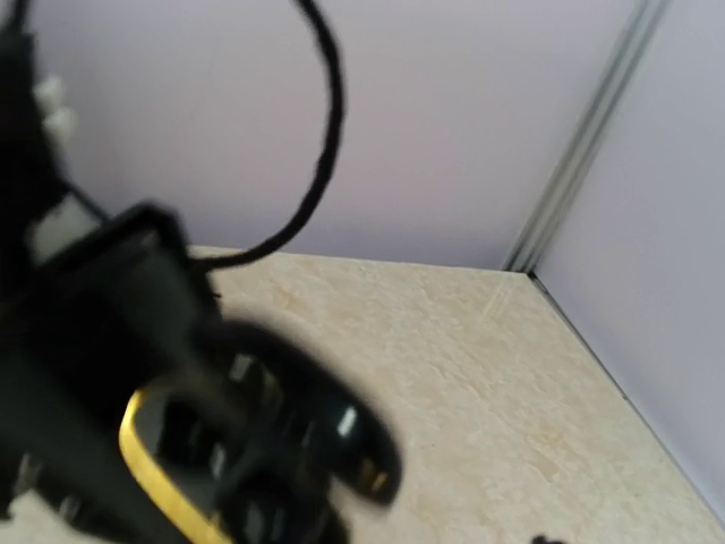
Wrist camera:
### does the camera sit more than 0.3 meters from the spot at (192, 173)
yes

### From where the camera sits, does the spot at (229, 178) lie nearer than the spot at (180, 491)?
no

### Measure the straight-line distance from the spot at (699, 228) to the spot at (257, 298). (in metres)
Roughly 0.533 meters in a straight line.

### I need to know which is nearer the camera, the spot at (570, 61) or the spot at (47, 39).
the spot at (47, 39)

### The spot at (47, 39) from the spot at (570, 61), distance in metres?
My estimate is 0.636 meters.

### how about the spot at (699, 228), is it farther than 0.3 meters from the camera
yes

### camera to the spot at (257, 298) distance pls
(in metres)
I'd estimate 0.617 meters.

